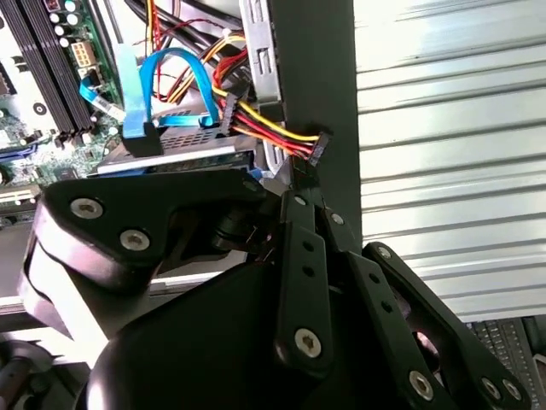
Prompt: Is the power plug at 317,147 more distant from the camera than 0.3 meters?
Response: No

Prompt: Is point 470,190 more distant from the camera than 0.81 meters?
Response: No

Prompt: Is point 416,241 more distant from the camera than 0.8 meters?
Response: No

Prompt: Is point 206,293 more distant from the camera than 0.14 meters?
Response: No

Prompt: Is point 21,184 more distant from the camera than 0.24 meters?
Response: Yes

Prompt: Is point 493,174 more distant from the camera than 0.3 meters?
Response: Yes

